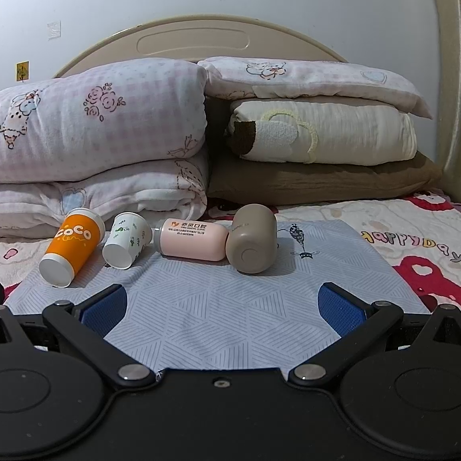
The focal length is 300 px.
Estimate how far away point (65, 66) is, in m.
0.92
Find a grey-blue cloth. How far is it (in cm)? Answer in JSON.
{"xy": [191, 314], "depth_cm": 36.3}
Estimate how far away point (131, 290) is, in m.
0.41
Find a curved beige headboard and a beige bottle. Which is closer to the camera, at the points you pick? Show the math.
Curved beige headboard: at (191, 38), depth ≈ 90.5 cm
Beige bottle: at (251, 245), depth ≈ 41.0 cm
Comparison: 41.0 < 90.5
Answer: beige bottle
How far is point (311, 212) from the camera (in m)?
0.66
